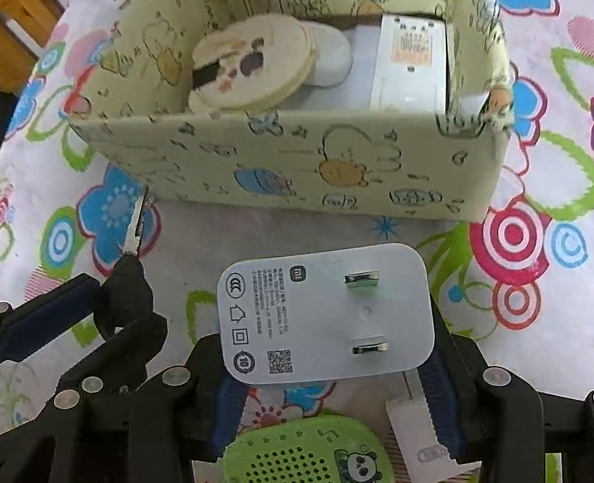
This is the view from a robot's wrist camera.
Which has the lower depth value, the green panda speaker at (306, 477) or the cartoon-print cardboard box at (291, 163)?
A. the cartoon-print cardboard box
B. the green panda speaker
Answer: A.
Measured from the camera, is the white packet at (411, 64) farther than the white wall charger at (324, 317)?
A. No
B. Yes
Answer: B.
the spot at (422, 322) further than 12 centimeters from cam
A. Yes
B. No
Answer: B.
